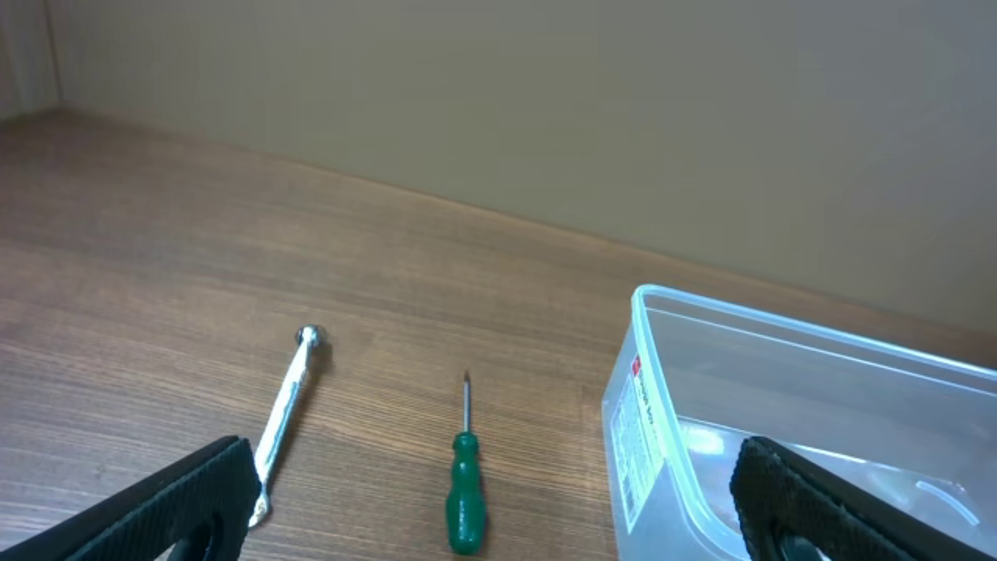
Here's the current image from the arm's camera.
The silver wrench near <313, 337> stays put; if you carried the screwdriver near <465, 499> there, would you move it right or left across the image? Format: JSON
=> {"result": "left"}
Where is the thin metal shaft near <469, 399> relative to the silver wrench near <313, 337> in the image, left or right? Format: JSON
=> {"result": "right"}
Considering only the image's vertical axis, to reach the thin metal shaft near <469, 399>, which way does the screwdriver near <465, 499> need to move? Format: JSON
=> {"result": "up"}
